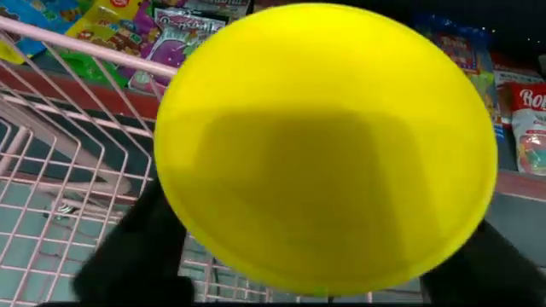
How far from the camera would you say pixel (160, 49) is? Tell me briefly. 39.5 centimeters.
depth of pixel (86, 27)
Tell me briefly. Pixel (86, 27) sits about 39.9 centimeters away.
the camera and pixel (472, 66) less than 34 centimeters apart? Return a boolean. false
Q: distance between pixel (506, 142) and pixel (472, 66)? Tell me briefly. That's roughly 14.1 centimeters.
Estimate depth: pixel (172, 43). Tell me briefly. 40.0 centimeters or so.
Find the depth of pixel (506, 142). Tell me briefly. Around 45.4 centimeters.
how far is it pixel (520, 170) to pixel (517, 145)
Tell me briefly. About 4.4 centimeters.
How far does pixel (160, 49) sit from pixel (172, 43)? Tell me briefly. 1.9 centimeters or so.
